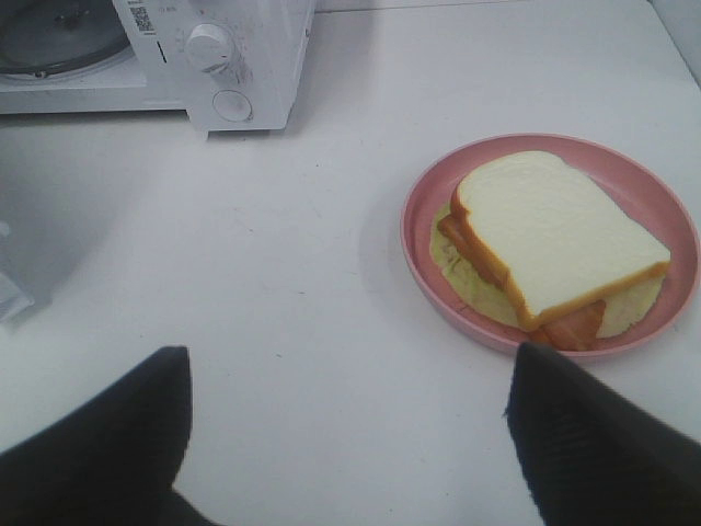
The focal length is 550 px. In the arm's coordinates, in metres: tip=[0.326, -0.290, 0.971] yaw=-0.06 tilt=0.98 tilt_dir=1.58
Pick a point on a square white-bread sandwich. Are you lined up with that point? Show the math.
Square white-bread sandwich: at (553, 236)
Going straight down, the gripper lands: below the image
Offset right in the image ≈ 0.125 m
Offset up in the image ≈ 0.176 m
Image right, in the arm's axes = (cos(yaw), sin(yaw)) = (cos(-0.06), sin(-0.06)) = (0.998, -0.060)
Image up, in the arm's axes = (-sin(yaw), cos(yaw)) = (0.060, 0.998)
Move = offset right · image right + offset up · image up = 0.125 · (0.998, -0.060) + 0.176 · (0.060, 0.998) = (0.135, 0.168) m
Goal = tip + move = (0.326, -0.290) + (0.135, 0.168) = (0.461, -0.122) m
Distance to move = √(0.135² + 0.168²) = 0.216 m
Lined up (within 0.02 m)? 0.216 ≥ 0.02, so no
